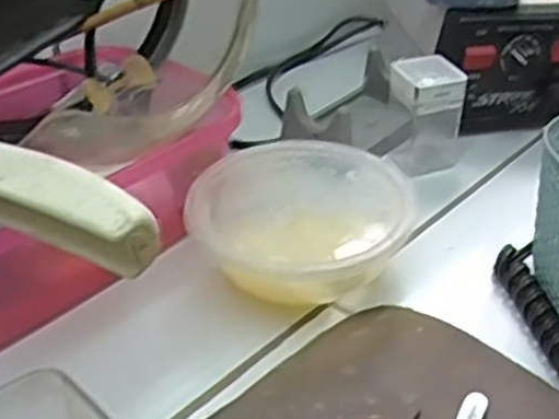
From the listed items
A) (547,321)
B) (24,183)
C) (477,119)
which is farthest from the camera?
(477,119)

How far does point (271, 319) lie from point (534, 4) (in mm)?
265

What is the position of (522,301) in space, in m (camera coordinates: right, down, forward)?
(0.117, 0.045, 0.362)

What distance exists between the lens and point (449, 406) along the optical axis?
31.3 cm

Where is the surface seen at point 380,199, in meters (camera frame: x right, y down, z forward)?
(0.049, -0.005, 0.373)

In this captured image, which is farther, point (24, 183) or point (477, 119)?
point (477, 119)

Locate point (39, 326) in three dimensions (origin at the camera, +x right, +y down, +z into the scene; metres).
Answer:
(-0.099, 0.050, 0.359)

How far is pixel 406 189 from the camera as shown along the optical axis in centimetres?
38.0

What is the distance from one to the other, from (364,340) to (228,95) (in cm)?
14.4

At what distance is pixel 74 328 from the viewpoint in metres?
0.355

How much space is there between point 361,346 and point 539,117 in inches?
9.60

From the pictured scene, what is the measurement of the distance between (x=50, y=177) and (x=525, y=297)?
0.215 metres

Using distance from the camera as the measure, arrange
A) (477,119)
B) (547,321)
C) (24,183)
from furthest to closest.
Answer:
(477,119) → (547,321) → (24,183)

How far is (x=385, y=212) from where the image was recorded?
363mm

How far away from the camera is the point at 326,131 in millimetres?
457

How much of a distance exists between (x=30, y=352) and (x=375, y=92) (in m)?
0.275

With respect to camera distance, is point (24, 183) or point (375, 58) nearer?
point (24, 183)

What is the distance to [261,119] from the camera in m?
0.507

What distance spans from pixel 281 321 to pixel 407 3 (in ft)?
0.867

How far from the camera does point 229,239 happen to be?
0.352m

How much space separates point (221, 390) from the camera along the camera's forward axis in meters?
0.336

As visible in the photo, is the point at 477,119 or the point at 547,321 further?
the point at 477,119

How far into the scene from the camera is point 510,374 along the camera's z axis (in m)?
0.328
